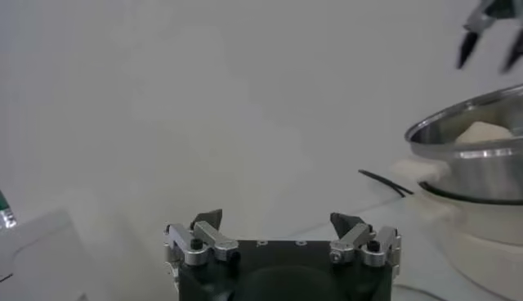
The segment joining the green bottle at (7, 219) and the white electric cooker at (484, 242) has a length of 769 mm.
